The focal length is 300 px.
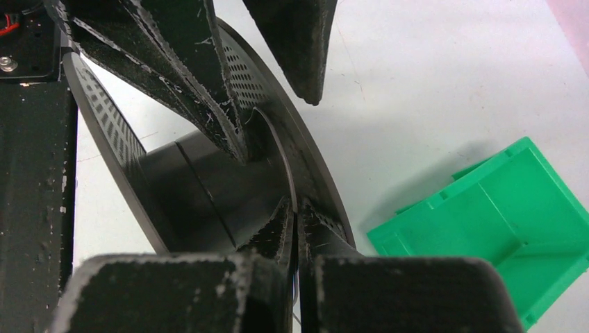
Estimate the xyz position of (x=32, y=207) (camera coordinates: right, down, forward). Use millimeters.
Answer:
(-229, 35, 256)

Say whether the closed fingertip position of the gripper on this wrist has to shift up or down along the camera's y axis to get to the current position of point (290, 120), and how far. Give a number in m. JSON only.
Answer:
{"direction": "up", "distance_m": 0.036}

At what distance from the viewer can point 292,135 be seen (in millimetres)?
122

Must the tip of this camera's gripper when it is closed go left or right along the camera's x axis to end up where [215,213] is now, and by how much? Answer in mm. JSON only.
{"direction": "left", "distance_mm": 43}

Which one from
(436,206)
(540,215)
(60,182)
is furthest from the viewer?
(540,215)

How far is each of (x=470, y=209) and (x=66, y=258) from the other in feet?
1.324

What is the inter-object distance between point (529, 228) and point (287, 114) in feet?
1.104

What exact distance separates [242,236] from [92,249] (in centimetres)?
17.9

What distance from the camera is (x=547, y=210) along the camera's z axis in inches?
11.57

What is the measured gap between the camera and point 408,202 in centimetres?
32.9

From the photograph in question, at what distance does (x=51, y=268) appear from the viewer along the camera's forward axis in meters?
0.245

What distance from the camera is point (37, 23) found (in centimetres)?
30.7

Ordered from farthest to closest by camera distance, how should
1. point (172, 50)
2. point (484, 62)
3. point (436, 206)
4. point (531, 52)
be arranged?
point (531, 52) → point (484, 62) → point (436, 206) → point (172, 50)

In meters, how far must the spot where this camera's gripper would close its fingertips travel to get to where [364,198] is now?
0.187

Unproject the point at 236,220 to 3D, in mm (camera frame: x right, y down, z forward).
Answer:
(-33, 29, 162)

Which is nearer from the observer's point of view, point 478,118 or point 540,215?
point 540,215

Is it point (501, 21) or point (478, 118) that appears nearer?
point (478, 118)

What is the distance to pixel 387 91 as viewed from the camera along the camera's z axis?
0.374m

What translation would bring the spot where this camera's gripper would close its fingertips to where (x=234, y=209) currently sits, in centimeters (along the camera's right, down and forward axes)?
(-3.4, 0.6, 1.4)

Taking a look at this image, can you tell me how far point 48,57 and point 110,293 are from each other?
373 mm

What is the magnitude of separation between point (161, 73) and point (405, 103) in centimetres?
32.8

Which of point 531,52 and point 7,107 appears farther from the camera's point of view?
point 531,52

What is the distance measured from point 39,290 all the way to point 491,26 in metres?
0.637

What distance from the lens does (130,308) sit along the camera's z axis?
0.031m

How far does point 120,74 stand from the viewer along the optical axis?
11.6 centimetres

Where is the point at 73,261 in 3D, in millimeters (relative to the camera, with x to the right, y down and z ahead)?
(-190, 79, 251)

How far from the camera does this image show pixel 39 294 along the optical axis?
0.779 ft
